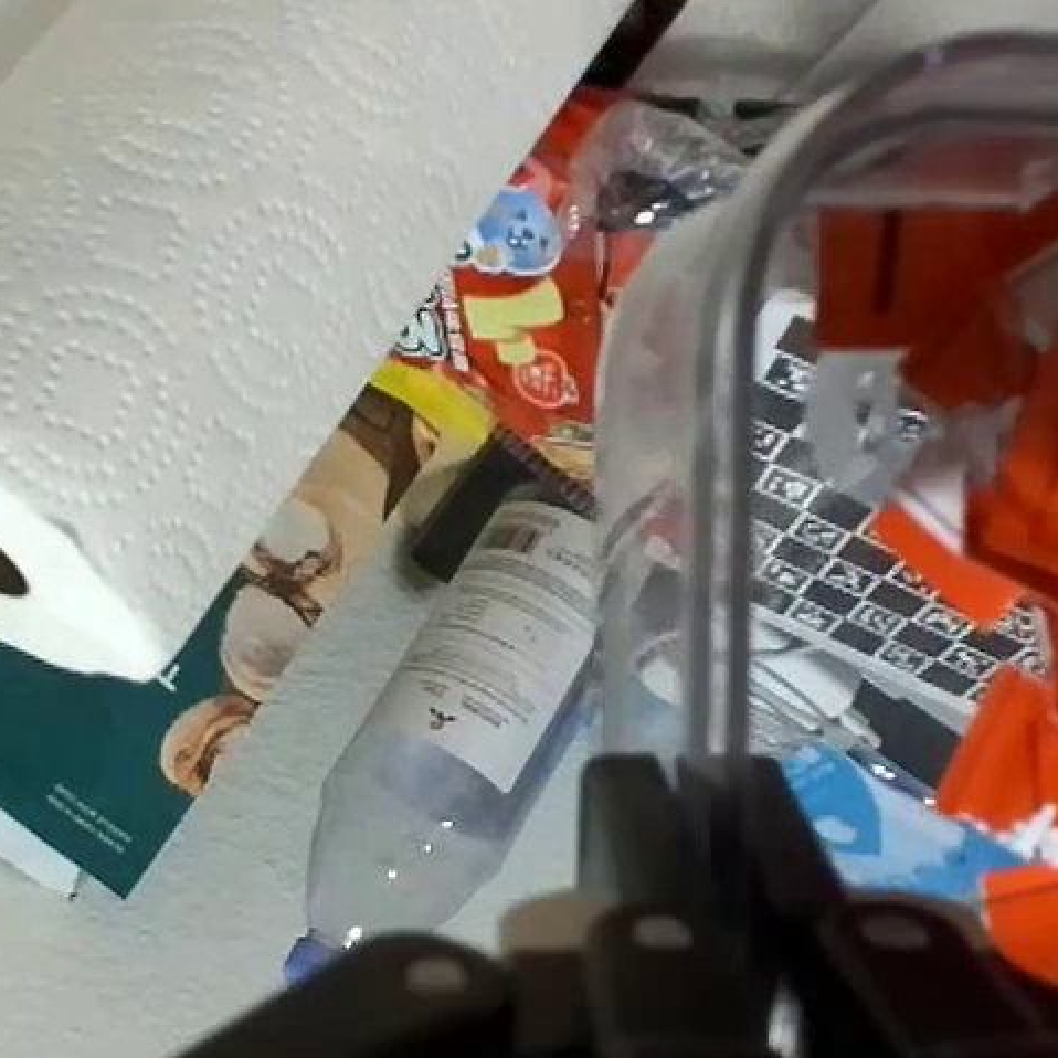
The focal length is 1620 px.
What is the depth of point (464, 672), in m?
0.659
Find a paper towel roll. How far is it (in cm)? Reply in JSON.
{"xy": [73, 361], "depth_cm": 33.5}
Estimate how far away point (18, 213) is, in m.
0.349
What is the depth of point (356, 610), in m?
0.852
